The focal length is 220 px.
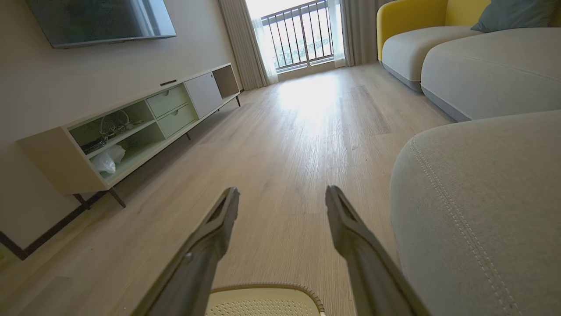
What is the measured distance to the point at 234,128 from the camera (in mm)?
1876

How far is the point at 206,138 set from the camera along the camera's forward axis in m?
1.852

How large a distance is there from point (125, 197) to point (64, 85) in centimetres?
73.7

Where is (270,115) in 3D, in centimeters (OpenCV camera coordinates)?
(-8.3, -37.6, 195.4)

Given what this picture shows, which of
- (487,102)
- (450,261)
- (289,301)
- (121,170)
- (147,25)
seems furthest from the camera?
(147,25)

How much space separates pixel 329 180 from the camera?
0.924m

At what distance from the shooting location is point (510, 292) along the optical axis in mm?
186

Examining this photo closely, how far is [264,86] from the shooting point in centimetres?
338.5

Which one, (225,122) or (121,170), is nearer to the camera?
(121,170)

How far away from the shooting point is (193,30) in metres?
2.391

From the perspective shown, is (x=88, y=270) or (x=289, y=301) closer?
(x=289, y=301)

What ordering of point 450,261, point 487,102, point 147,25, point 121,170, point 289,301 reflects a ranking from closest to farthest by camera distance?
point 450,261 < point 289,301 < point 487,102 < point 121,170 < point 147,25

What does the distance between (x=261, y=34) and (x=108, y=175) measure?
2846mm

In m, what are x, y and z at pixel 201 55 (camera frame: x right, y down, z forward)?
(-0.909, -1.180, 2.494)

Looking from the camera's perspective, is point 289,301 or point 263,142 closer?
point 289,301

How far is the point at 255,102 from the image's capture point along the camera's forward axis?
2.523 meters

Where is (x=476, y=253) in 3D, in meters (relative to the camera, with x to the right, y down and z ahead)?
(0.221, 0.108, 0.235)

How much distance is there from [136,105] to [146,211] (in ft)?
2.309

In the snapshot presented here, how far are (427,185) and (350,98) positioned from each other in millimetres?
1593

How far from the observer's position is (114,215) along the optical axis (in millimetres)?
1134

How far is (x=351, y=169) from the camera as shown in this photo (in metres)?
0.956

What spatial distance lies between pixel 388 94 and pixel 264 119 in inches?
39.74

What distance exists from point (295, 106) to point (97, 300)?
176.2cm
